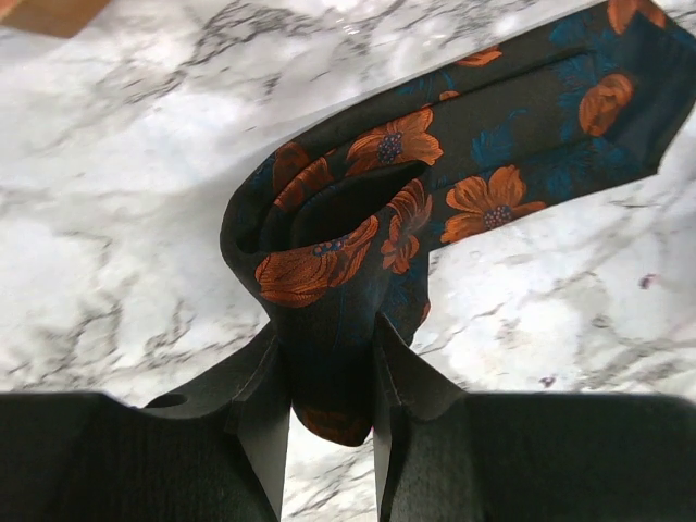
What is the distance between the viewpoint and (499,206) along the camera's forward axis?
18.6cm

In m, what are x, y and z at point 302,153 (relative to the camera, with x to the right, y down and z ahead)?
(-0.017, -0.040, 0.152)

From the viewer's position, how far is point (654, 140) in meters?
0.19

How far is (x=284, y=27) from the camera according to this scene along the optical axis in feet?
0.47

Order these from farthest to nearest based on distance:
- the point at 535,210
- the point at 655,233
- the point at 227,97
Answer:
1. the point at 655,233
2. the point at 535,210
3. the point at 227,97

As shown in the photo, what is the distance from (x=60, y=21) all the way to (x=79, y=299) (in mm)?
98

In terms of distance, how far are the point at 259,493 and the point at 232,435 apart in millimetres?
25

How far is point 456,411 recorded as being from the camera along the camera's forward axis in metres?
0.04

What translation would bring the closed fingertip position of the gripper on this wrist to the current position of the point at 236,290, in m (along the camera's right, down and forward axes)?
(-0.042, -0.009, 0.030)

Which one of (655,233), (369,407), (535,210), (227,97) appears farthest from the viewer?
(655,233)

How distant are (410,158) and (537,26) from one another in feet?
0.23

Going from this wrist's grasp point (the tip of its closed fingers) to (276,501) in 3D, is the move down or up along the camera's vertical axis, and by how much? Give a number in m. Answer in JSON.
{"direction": "down", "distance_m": 0.037}

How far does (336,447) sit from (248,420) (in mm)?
174

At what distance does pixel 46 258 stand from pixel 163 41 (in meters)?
0.09

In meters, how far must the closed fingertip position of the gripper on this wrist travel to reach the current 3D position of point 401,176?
0.06

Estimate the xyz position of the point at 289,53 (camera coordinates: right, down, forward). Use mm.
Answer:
(-22, -74, 148)

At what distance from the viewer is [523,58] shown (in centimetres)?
16.4

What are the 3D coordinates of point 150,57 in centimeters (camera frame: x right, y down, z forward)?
(-6.6, -6.8, 13.8)

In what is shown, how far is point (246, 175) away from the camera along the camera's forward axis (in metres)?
0.16

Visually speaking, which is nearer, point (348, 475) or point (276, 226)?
point (276, 226)

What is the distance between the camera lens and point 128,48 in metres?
0.14

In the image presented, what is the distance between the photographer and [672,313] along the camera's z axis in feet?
0.84

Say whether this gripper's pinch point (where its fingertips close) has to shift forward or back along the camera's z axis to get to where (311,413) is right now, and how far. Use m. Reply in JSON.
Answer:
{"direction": "back", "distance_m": 0.024}

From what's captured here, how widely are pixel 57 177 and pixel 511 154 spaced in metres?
0.17

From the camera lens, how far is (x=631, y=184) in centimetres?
20.8

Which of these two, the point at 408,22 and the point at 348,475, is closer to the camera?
the point at 408,22

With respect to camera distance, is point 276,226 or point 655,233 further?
point 655,233
